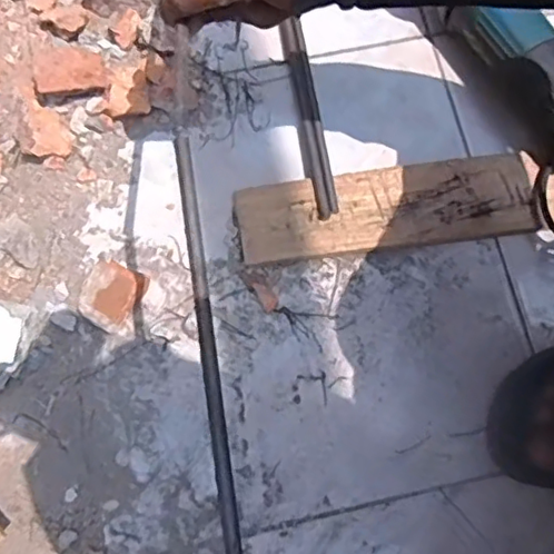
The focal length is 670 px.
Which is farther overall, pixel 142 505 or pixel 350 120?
pixel 350 120

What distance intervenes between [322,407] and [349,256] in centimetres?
12.9

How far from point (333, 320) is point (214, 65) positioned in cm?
26.6

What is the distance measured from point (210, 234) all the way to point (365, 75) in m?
0.214

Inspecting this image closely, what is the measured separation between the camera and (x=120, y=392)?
1.832 ft

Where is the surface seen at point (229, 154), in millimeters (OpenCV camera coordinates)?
(-43, -112, 606)

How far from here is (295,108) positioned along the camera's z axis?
0.612 metres

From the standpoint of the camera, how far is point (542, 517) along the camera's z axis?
21.13 inches

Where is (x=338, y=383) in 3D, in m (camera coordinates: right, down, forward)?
(0.051, 0.088, 0.564)

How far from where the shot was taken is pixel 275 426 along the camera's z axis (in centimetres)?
55.5

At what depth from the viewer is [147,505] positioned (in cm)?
53.7

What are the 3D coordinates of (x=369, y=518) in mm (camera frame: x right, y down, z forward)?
(73, 190, 540)

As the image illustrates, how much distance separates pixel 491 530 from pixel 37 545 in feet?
1.163

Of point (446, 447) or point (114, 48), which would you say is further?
point (114, 48)

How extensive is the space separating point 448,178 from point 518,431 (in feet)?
0.718

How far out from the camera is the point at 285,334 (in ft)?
1.873

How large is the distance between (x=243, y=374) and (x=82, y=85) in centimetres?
29.0

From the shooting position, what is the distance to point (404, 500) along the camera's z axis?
0.544 meters

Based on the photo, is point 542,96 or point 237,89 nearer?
point 542,96

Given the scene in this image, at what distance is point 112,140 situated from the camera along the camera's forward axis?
60.4 centimetres

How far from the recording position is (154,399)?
0.558 m
